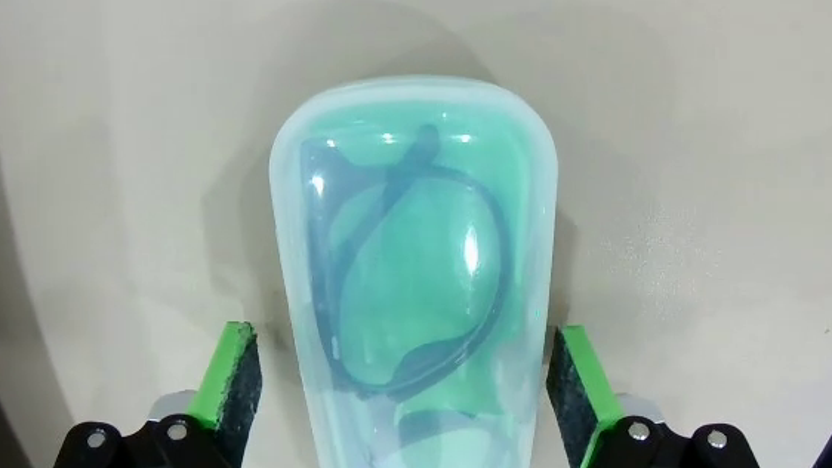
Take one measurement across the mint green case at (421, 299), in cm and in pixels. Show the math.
Real size ≈ 6.1 cm
Endpoints: (287, 296), (547, 303)
Size in the image = sqrt((547 - 287)^2 + (303 - 296)^2) = 260 px
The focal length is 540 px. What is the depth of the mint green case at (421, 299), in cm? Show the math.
Depth = focal length * real size / size in the image = 540 * 6.1 / 260 = 12.7 cm
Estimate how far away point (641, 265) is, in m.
0.15
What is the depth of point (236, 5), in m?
0.12
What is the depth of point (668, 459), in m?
0.09
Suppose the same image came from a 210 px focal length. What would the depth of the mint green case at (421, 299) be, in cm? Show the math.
Depth = focal length * real size / size in the image = 210 * 6.1 / 260 = 4.9 cm
